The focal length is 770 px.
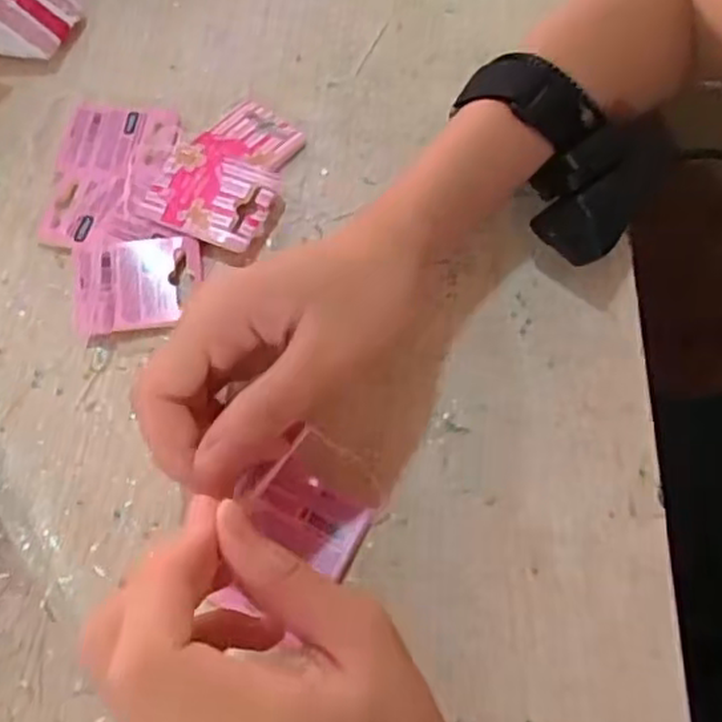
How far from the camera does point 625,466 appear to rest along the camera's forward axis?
1.049ft

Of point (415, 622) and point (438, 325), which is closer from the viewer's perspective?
point (415, 622)

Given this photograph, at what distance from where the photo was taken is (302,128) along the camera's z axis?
0.399 meters

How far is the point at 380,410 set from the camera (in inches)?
13.13

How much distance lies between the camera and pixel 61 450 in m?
0.329

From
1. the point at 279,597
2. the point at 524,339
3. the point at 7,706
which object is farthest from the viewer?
the point at 524,339

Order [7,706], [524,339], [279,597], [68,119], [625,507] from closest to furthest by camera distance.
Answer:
[279,597] → [7,706] → [625,507] → [524,339] → [68,119]

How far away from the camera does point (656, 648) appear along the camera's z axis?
0.948ft

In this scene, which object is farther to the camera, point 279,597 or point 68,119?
point 68,119

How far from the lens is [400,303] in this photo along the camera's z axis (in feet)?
0.912

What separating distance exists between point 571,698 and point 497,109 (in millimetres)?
232

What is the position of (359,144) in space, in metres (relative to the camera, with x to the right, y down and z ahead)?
(-0.001, -0.115, 0.394)

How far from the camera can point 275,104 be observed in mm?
407

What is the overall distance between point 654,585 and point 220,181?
0.257 meters

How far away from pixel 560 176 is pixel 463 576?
174 millimetres

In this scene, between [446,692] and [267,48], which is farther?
[267,48]

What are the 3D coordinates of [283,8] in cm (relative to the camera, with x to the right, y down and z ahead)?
(-4.6, -21.2, 44.1)

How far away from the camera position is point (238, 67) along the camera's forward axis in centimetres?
42.1

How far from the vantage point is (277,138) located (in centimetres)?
39.2

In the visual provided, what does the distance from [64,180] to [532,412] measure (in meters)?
0.258

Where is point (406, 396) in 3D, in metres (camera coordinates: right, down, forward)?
(0.020, 0.015, 0.336)

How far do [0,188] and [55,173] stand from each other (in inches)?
1.15

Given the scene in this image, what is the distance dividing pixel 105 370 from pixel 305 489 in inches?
4.22
